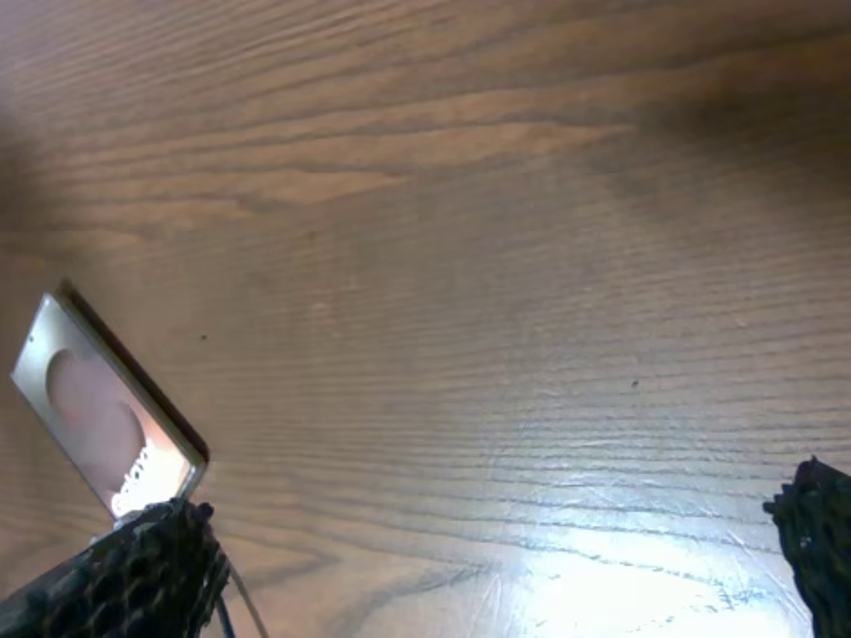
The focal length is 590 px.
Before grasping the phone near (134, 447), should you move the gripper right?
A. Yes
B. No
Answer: B.
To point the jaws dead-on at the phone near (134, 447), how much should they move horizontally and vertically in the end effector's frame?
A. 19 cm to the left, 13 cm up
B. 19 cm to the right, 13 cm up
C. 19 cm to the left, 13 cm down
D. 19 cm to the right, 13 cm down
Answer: C.
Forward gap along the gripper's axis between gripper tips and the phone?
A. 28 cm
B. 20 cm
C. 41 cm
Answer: B.
